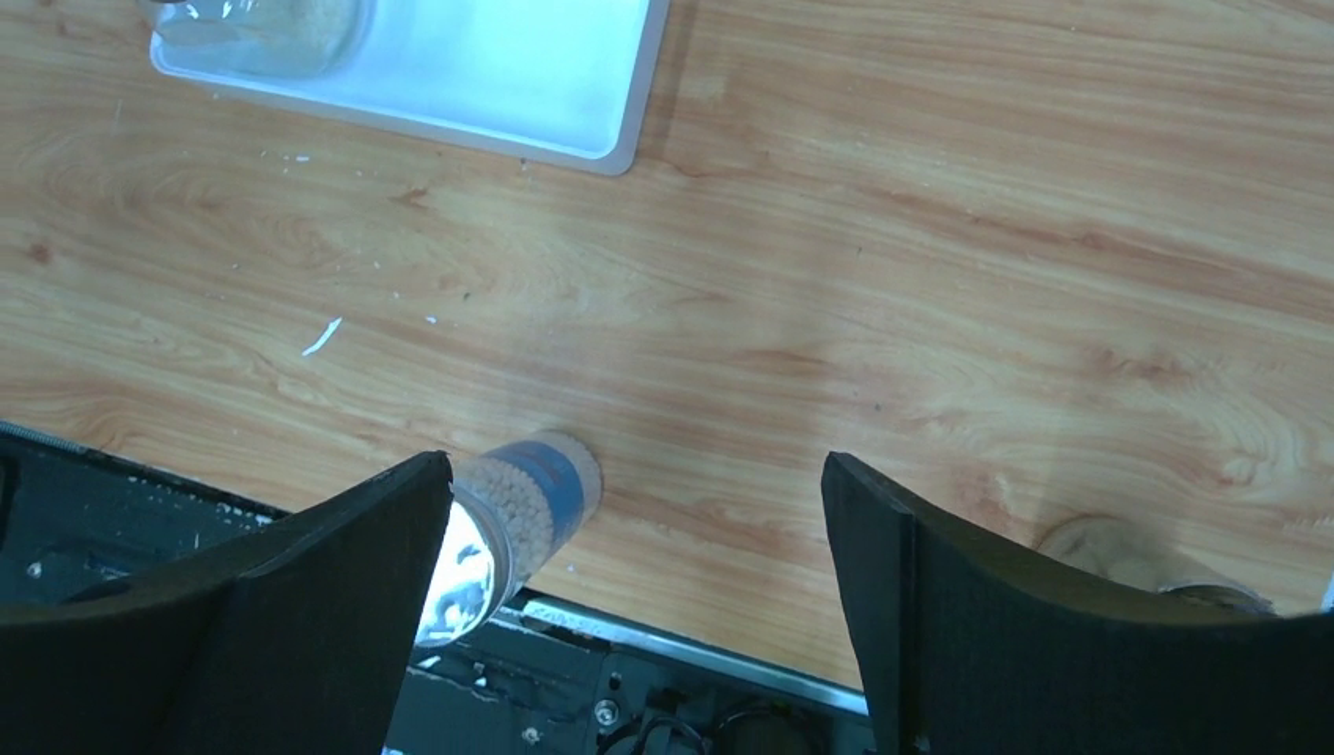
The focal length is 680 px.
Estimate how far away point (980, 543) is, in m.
0.091
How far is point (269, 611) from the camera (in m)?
0.080
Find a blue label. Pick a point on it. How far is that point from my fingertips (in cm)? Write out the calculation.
Where the fingertips would meet: pixel (634, 463), depth: about 14.9 cm
Blue label: pixel (530, 455), depth: about 31.4 cm
Ahead = object depth - fingertip depth = 31.4 - 14.9 = 16.5 cm
Right of the fingertips: about -5.4 cm
Down from the fingertips: about 1.8 cm
Total distance = sqrt(ahead^2 + right^2 + down^2) = sqrt(16.5^2 + (-5.4)^2 + 1.8^2) = 17.5 cm
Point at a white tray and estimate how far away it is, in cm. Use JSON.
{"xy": [516, 77], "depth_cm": 37.1}
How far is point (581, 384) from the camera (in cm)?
37.9
